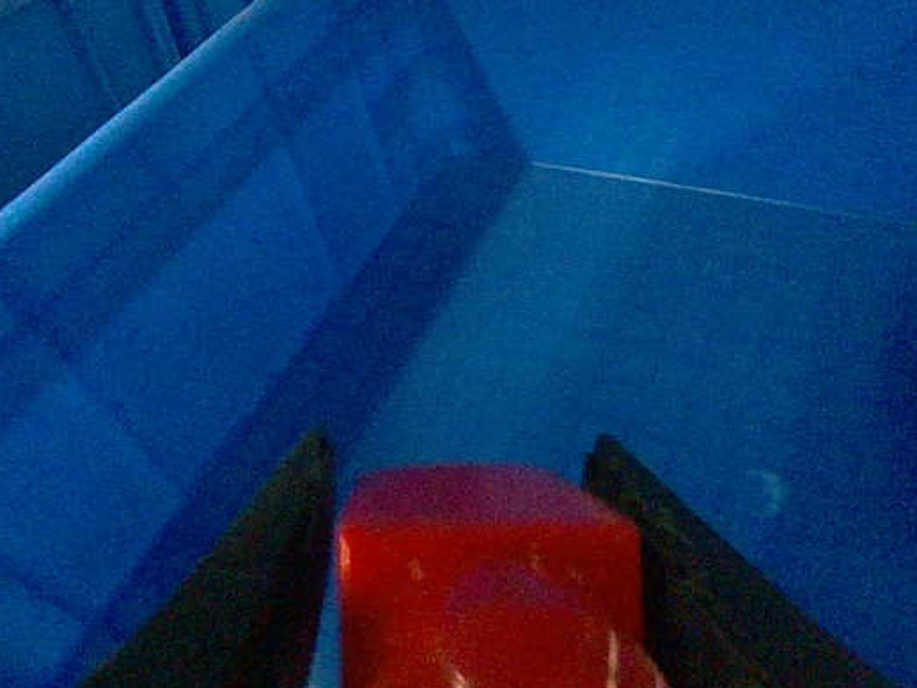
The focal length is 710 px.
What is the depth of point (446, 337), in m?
0.371
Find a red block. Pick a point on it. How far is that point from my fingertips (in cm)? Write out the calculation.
Where the fingertips would meet: at (453, 448), depth ≈ 10.1 cm
Red block: at (486, 578), depth ≈ 7.4 cm
Forward = object depth − fingertip depth = 7.4 − 10.1 = -2.7 cm
Right of the fingertips ≈ 0.1 cm
Down from the fingertips ≈ 0.8 cm
Distance = √(forward² + right² + down²) = √((-2.7)² + 0.1² + 0.8²) = 2.8 cm
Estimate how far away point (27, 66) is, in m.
0.519
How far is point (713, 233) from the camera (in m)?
0.376
